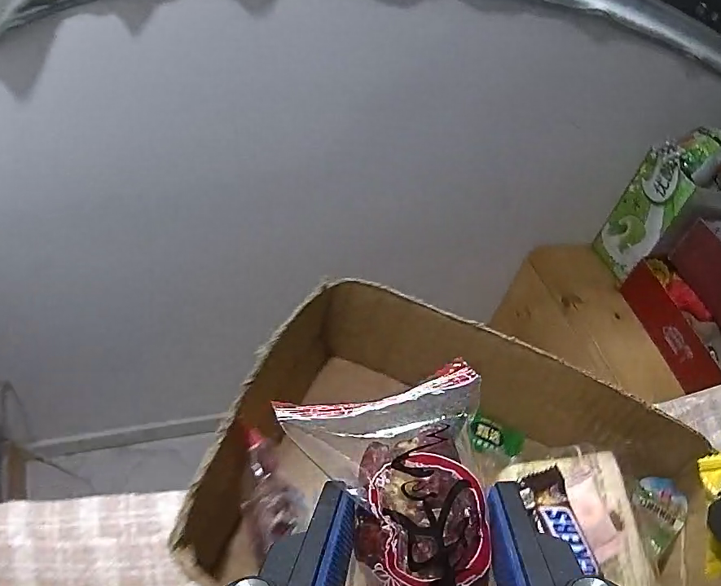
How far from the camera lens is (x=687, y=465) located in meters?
0.248

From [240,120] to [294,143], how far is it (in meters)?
0.073

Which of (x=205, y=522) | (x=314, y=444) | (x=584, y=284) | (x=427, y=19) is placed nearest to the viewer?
(x=314, y=444)

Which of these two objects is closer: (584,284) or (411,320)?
(411,320)

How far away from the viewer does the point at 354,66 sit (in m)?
0.515

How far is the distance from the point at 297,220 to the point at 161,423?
0.523 meters

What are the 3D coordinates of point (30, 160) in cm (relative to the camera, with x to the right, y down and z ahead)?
(-37.1, -16.0, 46.1)

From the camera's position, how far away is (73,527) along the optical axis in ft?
0.682

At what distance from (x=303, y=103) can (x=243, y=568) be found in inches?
18.55

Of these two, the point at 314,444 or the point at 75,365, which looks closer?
the point at 314,444

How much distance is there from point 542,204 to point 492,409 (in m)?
0.568

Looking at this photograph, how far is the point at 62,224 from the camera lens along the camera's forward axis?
53.6cm

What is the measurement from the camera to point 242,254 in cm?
67.1

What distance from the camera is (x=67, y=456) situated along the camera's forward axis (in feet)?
2.834

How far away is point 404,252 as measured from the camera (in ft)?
2.503

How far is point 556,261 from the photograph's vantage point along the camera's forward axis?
830 mm

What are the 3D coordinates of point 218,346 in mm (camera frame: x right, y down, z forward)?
(-233, 82, 796)

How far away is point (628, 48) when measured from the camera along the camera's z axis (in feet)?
1.828

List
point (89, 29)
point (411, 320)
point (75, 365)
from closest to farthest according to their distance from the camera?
point (411, 320) → point (89, 29) → point (75, 365)

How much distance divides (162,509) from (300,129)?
1.460 feet

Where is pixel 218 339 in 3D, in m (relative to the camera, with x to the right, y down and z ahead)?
(-0.229, 0.070, 0.785)

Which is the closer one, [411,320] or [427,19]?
[411,320]

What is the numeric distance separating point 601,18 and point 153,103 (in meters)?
0.535
